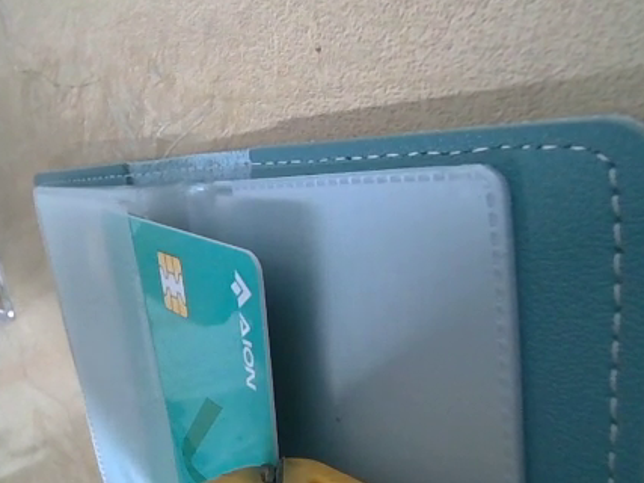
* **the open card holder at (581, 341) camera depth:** 65 mm
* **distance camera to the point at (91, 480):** 217 mm
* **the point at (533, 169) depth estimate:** 65 mm
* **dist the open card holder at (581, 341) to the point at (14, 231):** 204 mm
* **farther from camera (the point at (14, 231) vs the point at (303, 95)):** the point at (14, 231)
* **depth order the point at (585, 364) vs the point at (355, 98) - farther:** the point at (355, 98)
